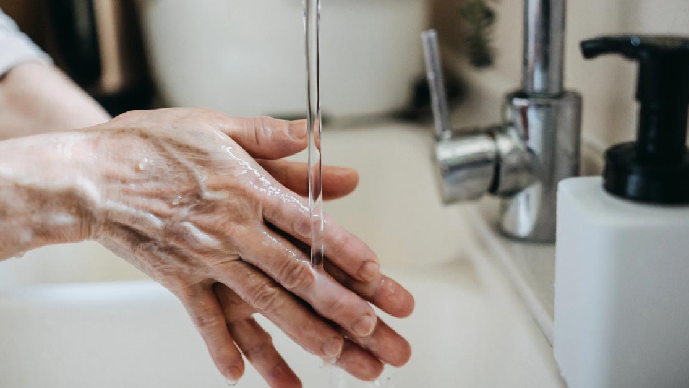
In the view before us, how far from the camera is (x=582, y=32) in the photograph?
0.45 m

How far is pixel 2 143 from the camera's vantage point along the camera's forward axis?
12.8 inches

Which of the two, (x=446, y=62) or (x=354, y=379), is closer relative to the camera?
(x=354, y=379)

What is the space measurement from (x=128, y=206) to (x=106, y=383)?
13cm

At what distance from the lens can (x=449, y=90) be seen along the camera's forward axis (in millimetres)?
840

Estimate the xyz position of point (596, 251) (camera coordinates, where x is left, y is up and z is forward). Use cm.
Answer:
(-9, -2, 24)

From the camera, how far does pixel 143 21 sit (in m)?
0.91

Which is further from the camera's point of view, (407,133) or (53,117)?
(407,133)

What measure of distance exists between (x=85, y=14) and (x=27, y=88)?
0.39 meters

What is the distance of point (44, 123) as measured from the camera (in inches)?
20.1

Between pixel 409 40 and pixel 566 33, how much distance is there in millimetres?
321

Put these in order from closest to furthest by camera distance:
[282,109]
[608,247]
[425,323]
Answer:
[608,247], [425,323], [282,109]

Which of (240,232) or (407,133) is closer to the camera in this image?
(240,232)

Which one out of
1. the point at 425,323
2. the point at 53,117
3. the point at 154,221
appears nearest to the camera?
the point at 154,221

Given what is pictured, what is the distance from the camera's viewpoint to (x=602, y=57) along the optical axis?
0.43 m

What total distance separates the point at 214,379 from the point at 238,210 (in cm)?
12

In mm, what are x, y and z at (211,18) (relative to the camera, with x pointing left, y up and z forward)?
(152, 200, 745)

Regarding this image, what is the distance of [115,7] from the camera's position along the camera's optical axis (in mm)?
912

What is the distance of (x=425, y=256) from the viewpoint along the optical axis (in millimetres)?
555

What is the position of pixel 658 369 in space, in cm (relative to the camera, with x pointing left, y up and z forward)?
(-12, -6, 25)

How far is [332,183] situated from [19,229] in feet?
0.58

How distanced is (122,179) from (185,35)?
48 cm

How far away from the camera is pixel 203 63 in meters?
0.76
